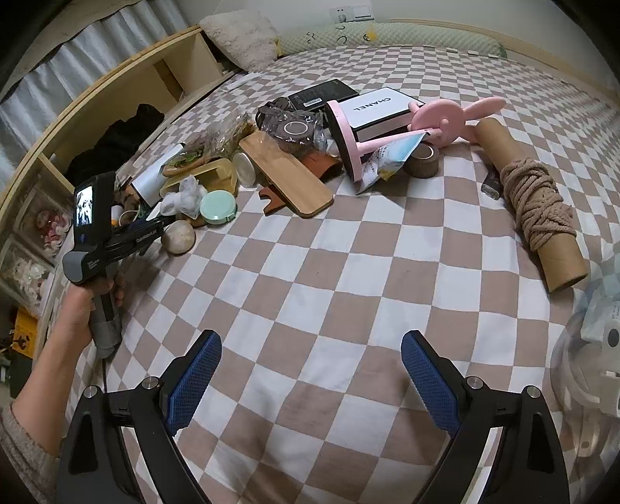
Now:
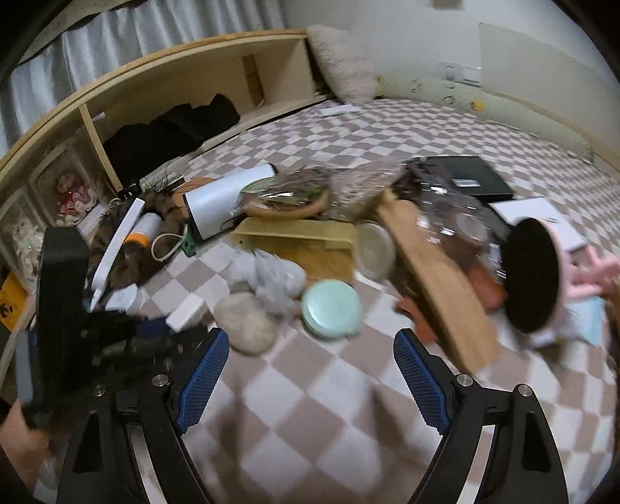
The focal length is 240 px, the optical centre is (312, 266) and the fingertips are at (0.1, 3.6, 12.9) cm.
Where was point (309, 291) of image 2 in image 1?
[202, 199]
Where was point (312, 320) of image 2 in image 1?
[207, 216]
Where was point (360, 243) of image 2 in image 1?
[236, 168]
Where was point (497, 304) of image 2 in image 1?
[331, 169]
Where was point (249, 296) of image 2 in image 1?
[177, 221]
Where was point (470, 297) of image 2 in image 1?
[302, 171]
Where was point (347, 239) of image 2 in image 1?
[220, 166]
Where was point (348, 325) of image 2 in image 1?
[227, 213]
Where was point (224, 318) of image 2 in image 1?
[166, 239]
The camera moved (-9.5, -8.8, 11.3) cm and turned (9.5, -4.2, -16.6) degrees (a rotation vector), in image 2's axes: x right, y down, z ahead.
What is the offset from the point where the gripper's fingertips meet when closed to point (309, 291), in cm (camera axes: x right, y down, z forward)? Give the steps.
Same point in image 1: (202, 199)
Lens distortion: too large to triangulate
Depth by eye ≈ 19.9 cm
Right of the camera = (x - centre x) × depth / focal length = (309 - 312) × 19.9 / 240 = -0.2 cm
Down from the camera = (y - centre y) × depth / focal length = (291 - 266) × 19.9 / 240 = 2.1 cm
From the fingertips = (right, down, depth) - fingertips = (-0.2, 2.1, 19.9) - (0.1, 3.6, 12.9) = (-0.3, -1.5, 7.0) cm
If I closed now, would that point be between the fingertips? no
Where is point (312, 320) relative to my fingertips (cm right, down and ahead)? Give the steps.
Same point in image 1: (207, 216)
Lens distortion: too large to triangulate
Depth by eye ≈ 18.7 cm
Right of the camera = (x - centre x) × depth / focal length = (312 - 312) × 18.7 / 240 = 0.0 cm
Down from the camera = (y - centre y) × depth / focal length = (320 - 266) × 18.7 / 240 = 4.2 cm
From the fingertips = (right, down, depth) - fingertips = (0.0, 4.2, 18.7) - (0.1, 3.6, 12.9) = (-0.1, 0.6, 5.8) cm
If I closed now, would that point be between the fingertips? no
